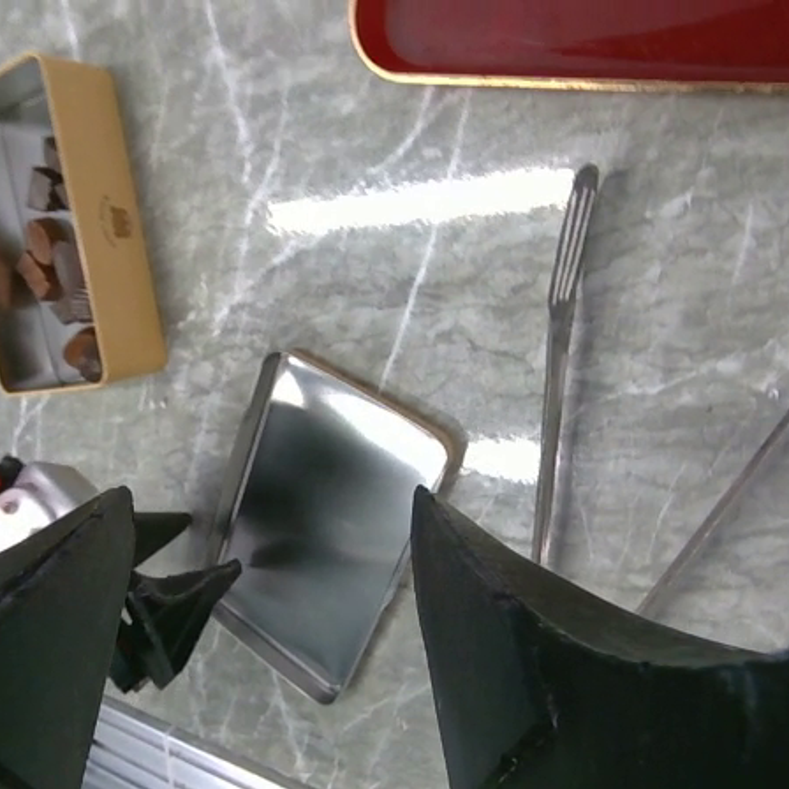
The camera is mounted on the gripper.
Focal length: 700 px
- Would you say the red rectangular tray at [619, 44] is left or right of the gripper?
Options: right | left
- right
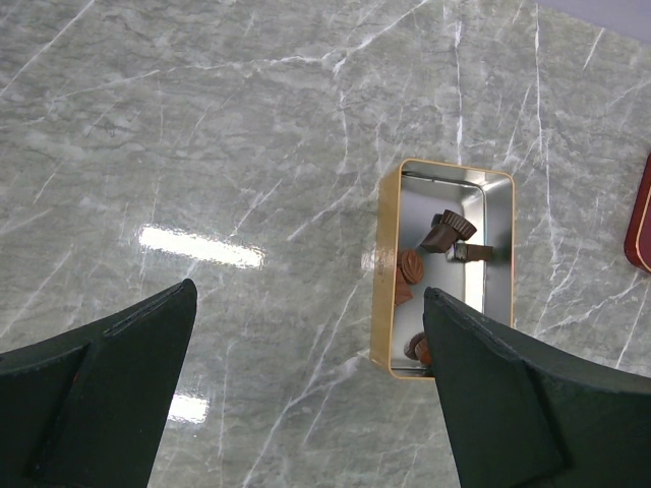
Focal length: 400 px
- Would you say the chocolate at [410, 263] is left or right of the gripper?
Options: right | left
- right
